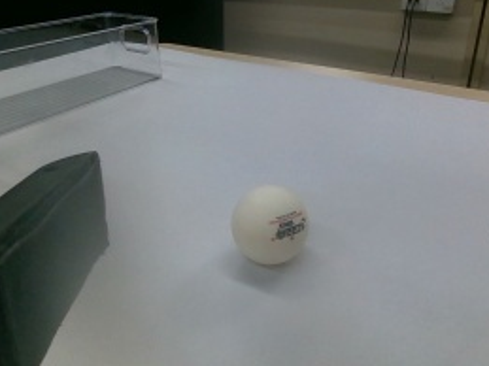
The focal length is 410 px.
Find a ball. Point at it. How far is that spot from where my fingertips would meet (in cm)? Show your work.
Where the fingertips would meet: pixel (294, 163), depth ≈ 11.2 cm
Ball: pixel (270, 225), depth ≈ 19.8 cm
Ahead = object depth − fingertip depth = 19.8 − 11.2 = 8.6 cm
Right of the fingertips ≈ -0.4 cm
Down from the fingertips ≈ 3.5 cm
Distance = √(ahead² + right² + down²) = √(8.6² + (-0.4)² + 3.5²) = 9.3 cm
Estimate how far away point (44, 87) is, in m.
0.393
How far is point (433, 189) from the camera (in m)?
0.278
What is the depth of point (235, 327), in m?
0.184
